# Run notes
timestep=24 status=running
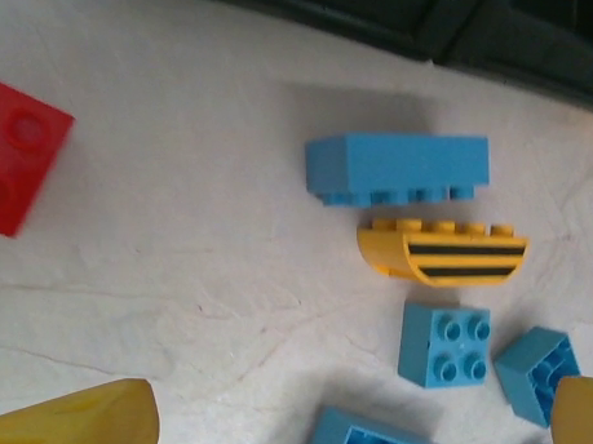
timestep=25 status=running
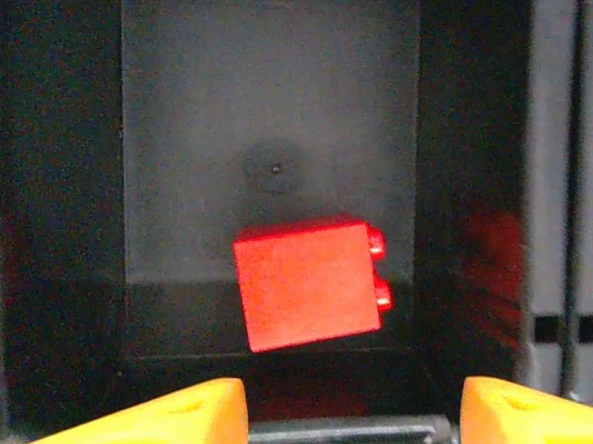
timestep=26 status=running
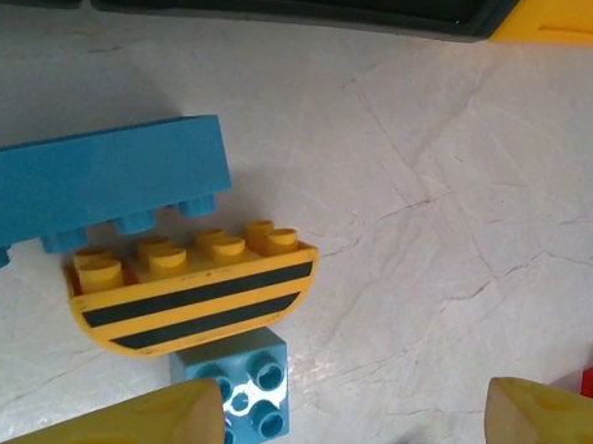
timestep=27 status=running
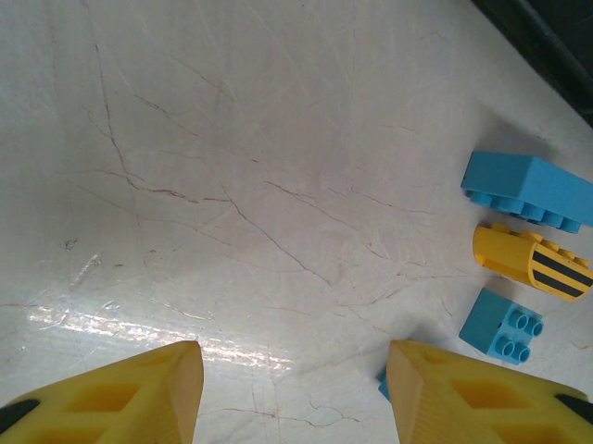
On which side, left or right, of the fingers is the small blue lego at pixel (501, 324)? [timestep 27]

right

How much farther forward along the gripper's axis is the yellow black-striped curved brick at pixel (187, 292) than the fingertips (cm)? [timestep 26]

around 3.7 centimetres

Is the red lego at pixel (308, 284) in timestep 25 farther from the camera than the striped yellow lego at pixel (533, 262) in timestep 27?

no

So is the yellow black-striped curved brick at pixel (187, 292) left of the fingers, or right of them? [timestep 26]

left

